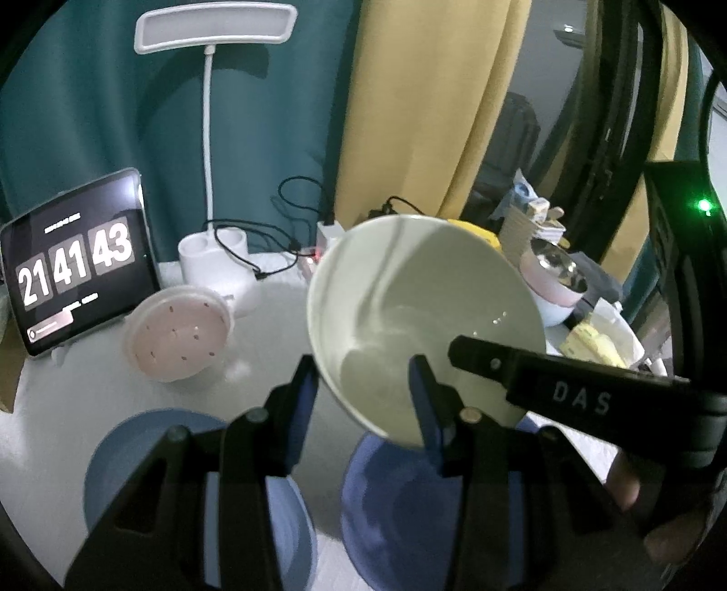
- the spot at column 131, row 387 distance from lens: 20.9 centimeters.
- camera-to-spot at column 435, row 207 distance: 44.1 centimeters.
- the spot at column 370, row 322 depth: 17.3 centimeters.
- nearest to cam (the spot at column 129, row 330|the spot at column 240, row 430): The spot at column 240, row 430.
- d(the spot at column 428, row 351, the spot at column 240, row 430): 12.9 centimeters.
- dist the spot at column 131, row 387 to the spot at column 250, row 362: 14.6 centimeters.
